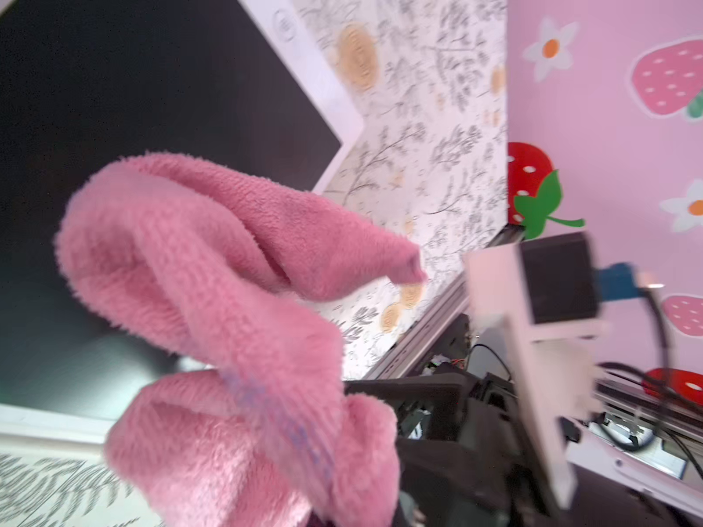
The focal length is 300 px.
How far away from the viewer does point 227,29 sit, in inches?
Depth: 6.2 inches.
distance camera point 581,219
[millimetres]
Its depth is about 416 millimetres.
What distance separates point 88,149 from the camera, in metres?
Roughly 0.134 metres from the viewpoint.
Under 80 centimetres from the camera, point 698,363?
yes
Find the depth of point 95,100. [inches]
The depth is 5.2 inches.
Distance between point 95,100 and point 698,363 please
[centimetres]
It comes to 70.4 centimetres.
